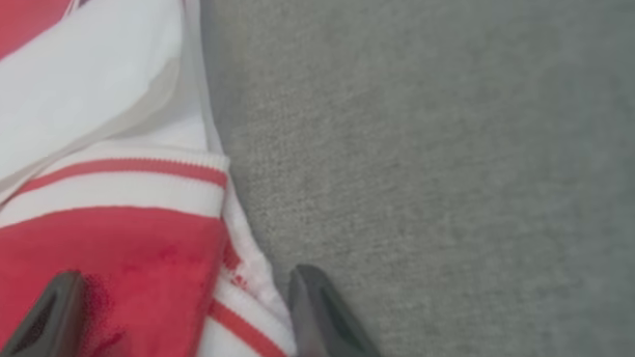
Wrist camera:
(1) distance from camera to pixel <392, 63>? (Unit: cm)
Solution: 11.4 centimetres.
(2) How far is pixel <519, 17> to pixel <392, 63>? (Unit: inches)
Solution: 0.9 inches.
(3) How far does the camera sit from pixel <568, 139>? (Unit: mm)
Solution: 95 millimetres.
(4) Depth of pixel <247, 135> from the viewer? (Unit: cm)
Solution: 11.8 centimetres.
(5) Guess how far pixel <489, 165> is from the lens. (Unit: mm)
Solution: 97 millimetres.
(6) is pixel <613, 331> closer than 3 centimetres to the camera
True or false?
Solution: False.
